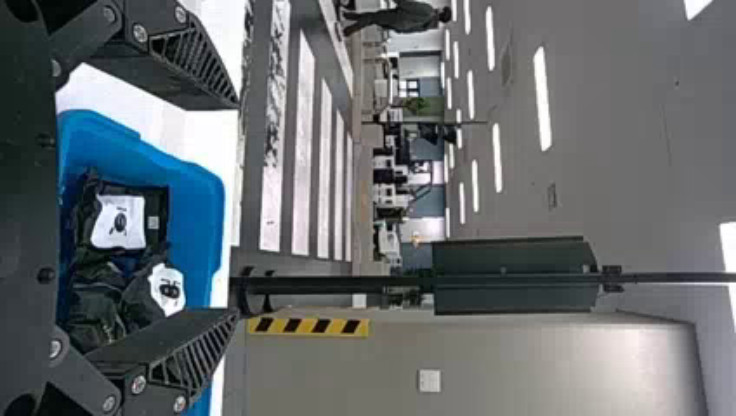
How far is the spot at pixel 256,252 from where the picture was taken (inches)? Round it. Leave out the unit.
103

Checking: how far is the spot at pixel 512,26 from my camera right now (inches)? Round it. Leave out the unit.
223

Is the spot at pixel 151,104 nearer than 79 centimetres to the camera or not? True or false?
true

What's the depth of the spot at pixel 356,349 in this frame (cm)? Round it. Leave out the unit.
233

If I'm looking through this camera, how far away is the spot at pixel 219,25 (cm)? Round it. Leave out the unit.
64

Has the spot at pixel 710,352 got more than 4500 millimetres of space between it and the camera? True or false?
false

